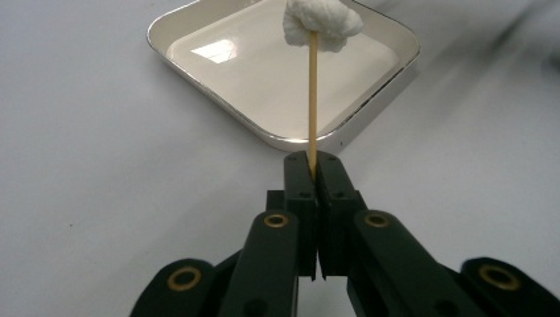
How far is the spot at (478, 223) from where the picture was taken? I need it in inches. 5.6 in or so.
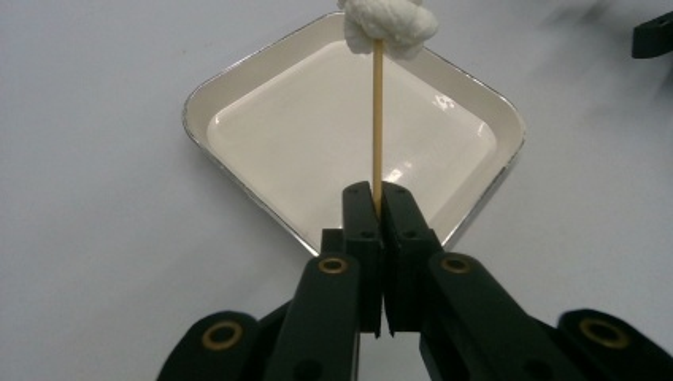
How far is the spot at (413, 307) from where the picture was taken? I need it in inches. 2.9 in or so.
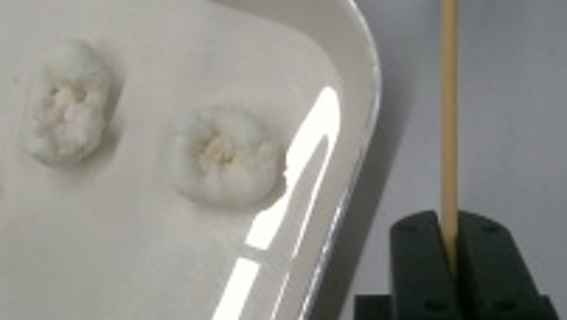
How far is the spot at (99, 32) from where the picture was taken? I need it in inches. 6.2 in or so.
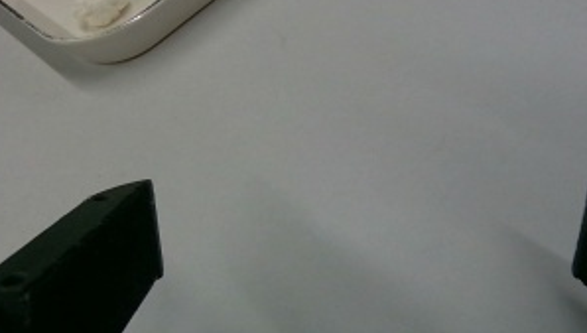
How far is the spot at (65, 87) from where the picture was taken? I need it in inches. 7.2 in or so.
